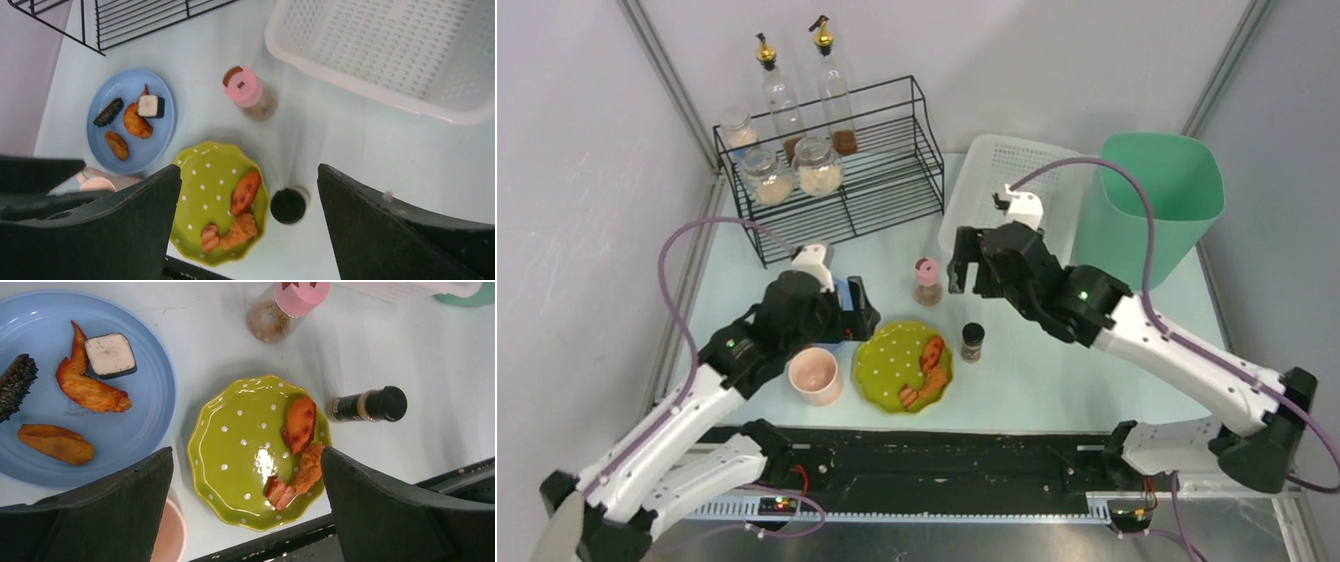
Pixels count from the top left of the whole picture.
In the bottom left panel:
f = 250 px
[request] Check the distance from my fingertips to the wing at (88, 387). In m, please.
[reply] ~0.200 m.
